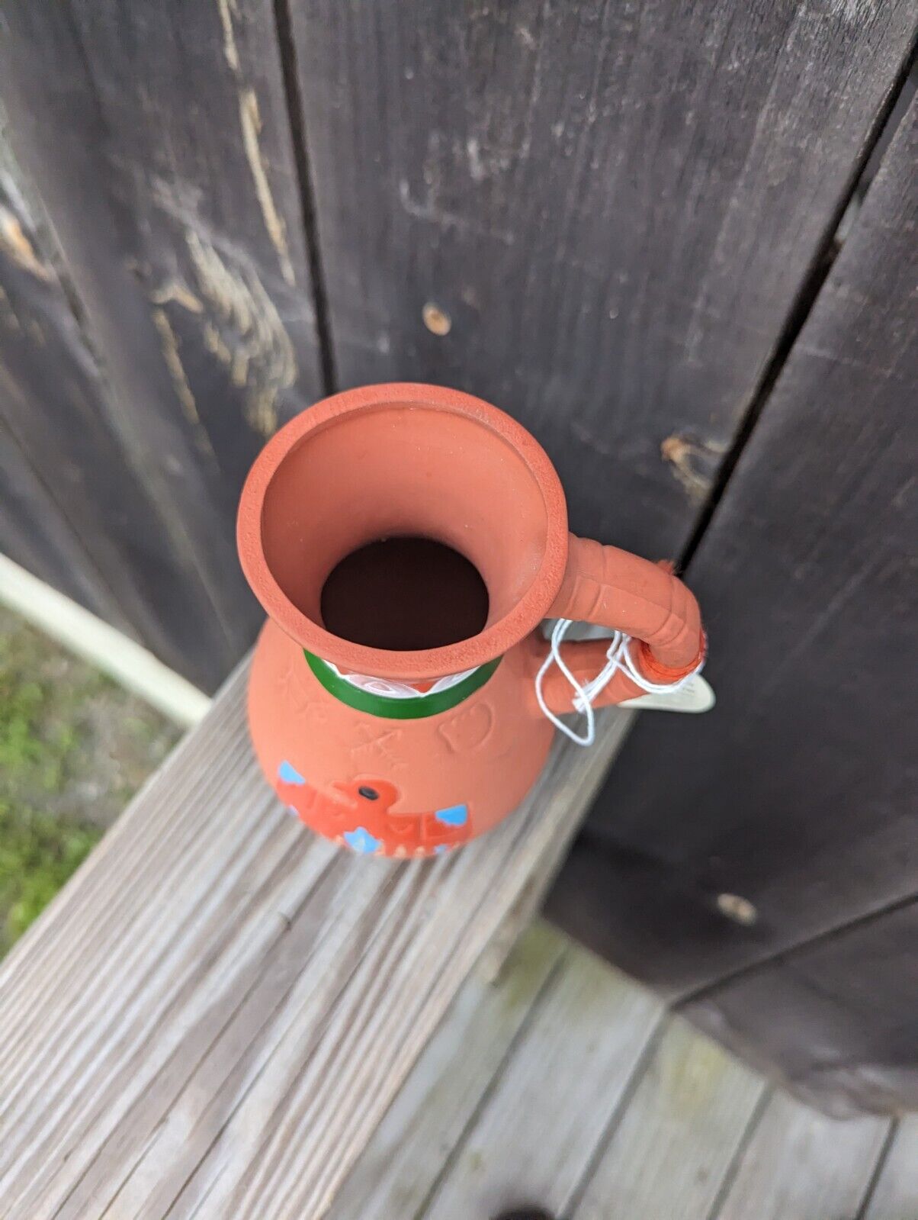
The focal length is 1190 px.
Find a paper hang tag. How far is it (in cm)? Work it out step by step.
Position in the image: (677, 698)
Endpoints: (620, 706), (714, 692)
Size in pixels = √((714 - 620)² + (706 - 692)²) = 95 px
Physical size ≈ 2.8 cm
Depth = focal length · physical size / size in pixels = 1190 · 2.8 / 95 = 35.1 cm
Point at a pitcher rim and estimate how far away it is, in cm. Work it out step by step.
Position in the image: (412, 658)
Endpoints: (239, 509), (563, 568)
Size in pixels = √((563 - 239)² + (568 - 509)²) = 329 px
Physical size ≈ 7.2 cm
Depth = focal length · physical size / size in pixels = 1190 · 7.2 / 329 = 26.0 cm
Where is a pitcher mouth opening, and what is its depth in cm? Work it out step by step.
Position in the image: (402, 495)
Endpoints: (239, 507), (566, 523)
Size in pixels = √((566 - 239)² + (523 - 507)²) = 327 px
Physical size ≈ 7.8 cm
Depth = focal length · physical size / size in pixels = 1190 · 7.8 / 327 = 28.4 cm
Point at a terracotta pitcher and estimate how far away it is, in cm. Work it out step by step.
Position in the image: (425, 615)
Endpoints: (425, 388), (428, 853)
Size in pixels = √((428 - 425)² + (853 - 388)²) = 465 px
Physical size ≈ 11.7 cm
Depth = focal length · physical size / size in pixels = 1190 · 11.7 / 465 = 29.9 cm
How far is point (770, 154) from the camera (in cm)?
24.5
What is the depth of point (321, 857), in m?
0.358
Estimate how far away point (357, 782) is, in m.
0.311
